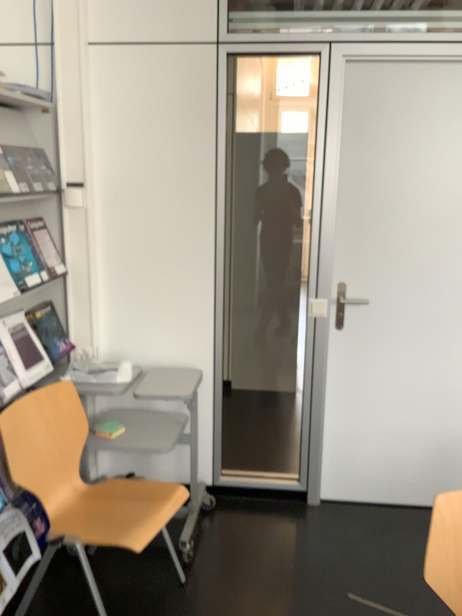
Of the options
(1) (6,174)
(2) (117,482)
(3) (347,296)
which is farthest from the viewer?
(3) (347,296)

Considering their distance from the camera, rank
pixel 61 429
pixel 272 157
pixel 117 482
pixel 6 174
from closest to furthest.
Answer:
1. pixel 6 174
2. pixel 61 429
3. pixel 117 482
4. pixel 272 157

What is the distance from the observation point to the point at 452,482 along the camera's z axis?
2.94 metres

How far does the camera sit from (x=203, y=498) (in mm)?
2711

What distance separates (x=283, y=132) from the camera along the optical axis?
4121 millimetres

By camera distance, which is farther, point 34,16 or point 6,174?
point 34,16

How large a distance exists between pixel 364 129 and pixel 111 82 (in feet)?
3.69

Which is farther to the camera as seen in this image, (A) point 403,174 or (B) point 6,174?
(A) point 403,174

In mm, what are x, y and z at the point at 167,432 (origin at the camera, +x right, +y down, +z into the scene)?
(-286, 557, 2670)

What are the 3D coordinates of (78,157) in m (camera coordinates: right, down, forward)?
(-0.68, -0.67, 2.67)

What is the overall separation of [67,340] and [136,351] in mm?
329

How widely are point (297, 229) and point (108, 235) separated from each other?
181 centimetres

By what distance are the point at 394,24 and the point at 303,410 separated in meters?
1.97

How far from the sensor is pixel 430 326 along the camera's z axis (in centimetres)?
278

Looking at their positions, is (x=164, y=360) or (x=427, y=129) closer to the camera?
(x=427, y=129)

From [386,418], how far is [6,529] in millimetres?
1760

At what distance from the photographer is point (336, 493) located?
9.86 feet

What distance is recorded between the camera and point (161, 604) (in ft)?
7.47

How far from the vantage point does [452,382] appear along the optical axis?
9.26ft

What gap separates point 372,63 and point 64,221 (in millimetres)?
1505

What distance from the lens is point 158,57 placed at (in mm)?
2581

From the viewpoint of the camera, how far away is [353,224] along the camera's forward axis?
2708mm

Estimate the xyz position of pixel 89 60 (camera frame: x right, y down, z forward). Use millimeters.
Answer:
(-615, -1075, 2605)
